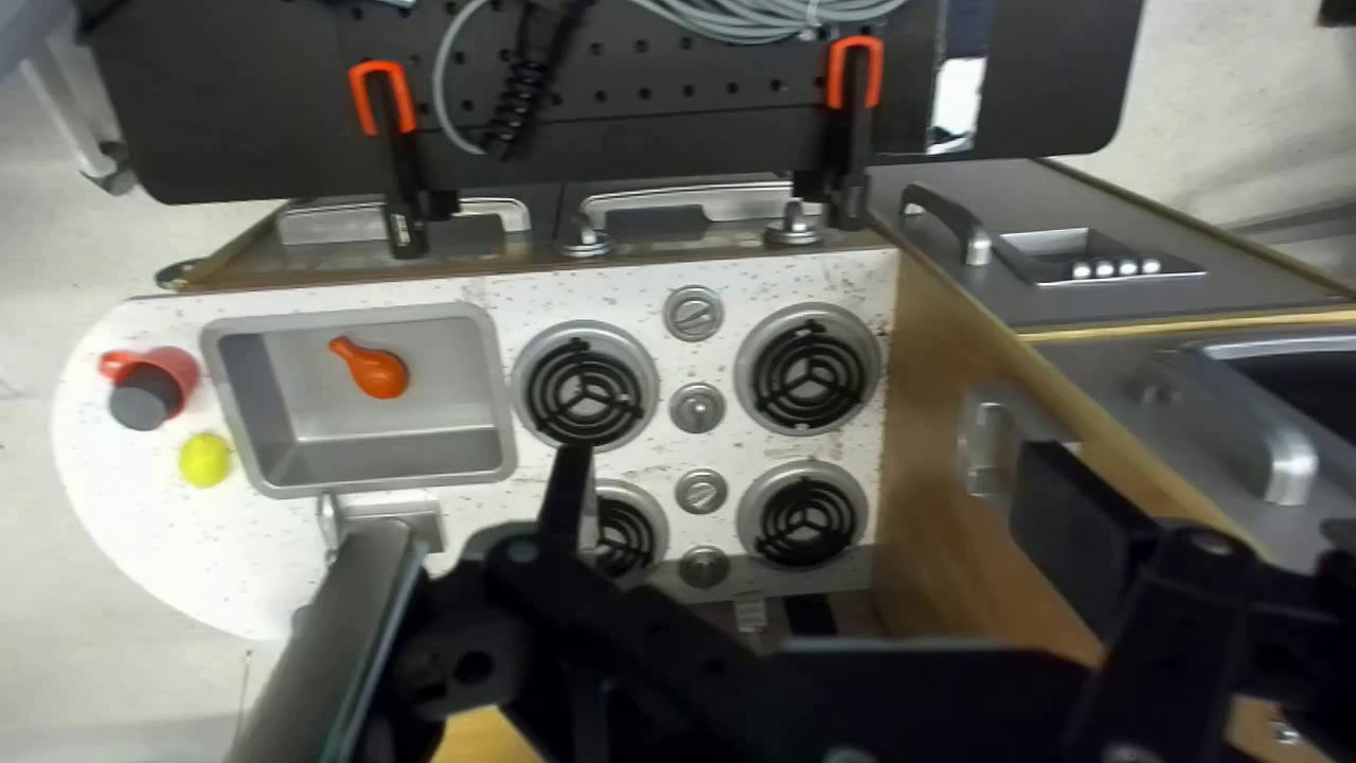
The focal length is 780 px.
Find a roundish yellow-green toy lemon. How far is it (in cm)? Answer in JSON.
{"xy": [206, 460], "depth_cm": 67.9}
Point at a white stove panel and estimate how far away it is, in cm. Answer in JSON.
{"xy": [700, 450], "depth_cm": 74.6}
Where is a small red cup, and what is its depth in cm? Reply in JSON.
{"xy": [183, 374], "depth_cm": 64.9}
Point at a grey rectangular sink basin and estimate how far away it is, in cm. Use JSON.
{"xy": [445, 393], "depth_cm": 77.5}
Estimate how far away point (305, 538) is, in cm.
76.4
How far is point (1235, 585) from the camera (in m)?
0.106
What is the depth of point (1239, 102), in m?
1.197
